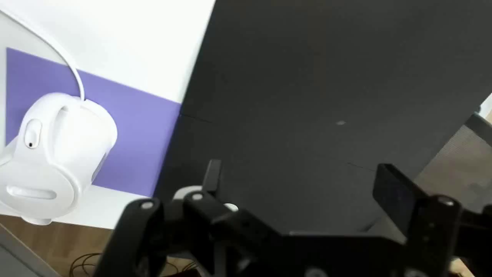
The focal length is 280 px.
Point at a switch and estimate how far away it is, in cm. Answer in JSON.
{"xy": [33, 127], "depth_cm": 36.6}
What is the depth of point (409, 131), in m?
0.651
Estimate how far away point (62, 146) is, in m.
0.405
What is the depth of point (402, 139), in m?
0.662
